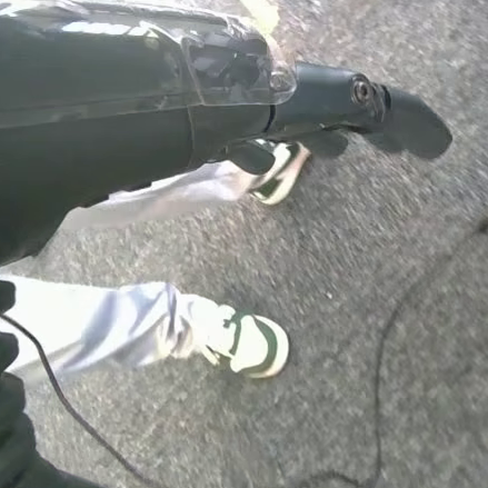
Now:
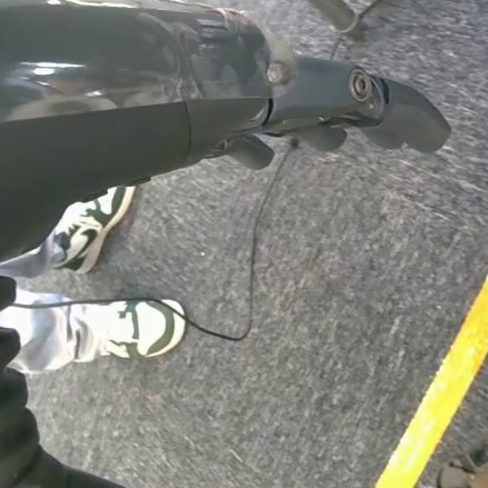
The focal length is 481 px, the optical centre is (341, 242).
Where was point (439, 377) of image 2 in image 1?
out of view
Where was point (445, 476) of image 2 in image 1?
out of view
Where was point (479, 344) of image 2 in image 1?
out of view
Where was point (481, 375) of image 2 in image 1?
out of view
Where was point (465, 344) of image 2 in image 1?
out of view
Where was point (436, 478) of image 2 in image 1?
out of view
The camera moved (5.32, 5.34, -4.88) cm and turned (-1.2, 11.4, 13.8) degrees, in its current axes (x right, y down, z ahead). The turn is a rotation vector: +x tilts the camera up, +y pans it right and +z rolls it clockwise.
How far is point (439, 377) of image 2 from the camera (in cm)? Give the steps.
Same point in image 1: out of view, so can't triangulate
Depth ≈ 26.1 cm
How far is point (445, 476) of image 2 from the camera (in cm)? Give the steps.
Same point in image 1: out of view, so can't triangulate
Depth ≈ 25.0 cm
